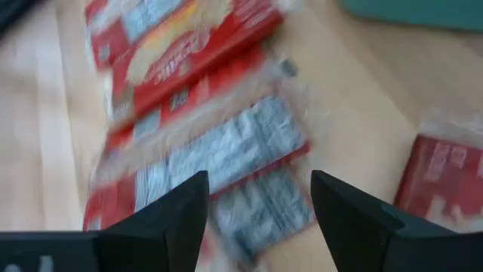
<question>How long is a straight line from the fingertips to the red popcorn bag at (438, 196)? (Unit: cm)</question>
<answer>8 centimetres</answer>
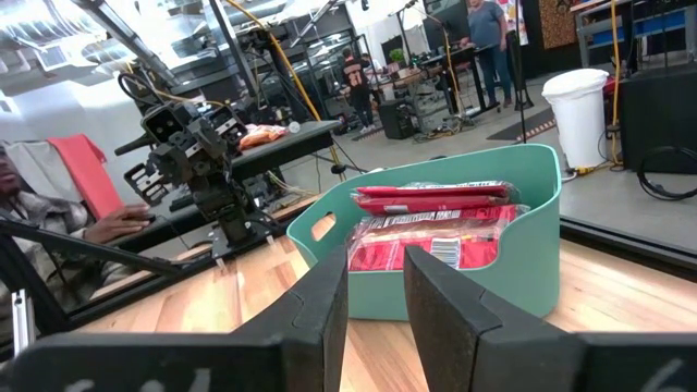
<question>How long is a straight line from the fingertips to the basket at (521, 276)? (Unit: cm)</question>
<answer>22 centimetres</answer>
